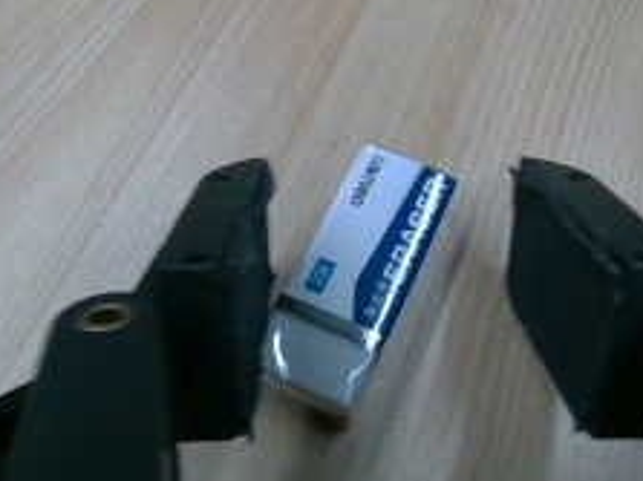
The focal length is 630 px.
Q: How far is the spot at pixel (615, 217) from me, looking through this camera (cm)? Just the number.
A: 7.7
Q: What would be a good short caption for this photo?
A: Eraser between gripper jaws
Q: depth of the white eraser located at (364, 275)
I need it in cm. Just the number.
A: 9.6
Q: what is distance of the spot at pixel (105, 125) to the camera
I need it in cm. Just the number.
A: 12.7
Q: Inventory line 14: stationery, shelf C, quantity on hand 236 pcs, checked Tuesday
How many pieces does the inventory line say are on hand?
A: 236 pcs
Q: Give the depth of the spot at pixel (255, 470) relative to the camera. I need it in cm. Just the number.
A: 9.7
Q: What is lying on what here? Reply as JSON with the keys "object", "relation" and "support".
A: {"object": "eraser", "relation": "on", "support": "wood-grain surface"}
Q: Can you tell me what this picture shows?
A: A white-and-blue eraser lies on a light wood-grain surface between the dark jaws of a gripper.
